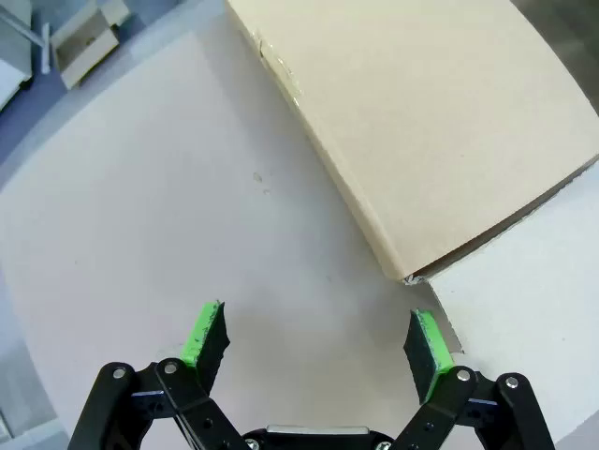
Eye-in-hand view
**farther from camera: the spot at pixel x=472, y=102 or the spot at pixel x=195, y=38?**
the spot at pixel x=195, y=38

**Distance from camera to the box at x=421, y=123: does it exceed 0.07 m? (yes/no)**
yes

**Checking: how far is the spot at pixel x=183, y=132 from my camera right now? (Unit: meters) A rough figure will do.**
about 0.27 m

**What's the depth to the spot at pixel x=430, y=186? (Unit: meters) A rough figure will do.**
about 0.15 m

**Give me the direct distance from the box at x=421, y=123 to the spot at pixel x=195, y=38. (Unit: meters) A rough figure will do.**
about 0.25 m

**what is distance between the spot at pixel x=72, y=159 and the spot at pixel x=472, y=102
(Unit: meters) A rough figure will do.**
about 0.36 m

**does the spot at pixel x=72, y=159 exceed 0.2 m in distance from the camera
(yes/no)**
yes

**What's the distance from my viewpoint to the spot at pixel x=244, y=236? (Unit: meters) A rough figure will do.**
about 0.26 m

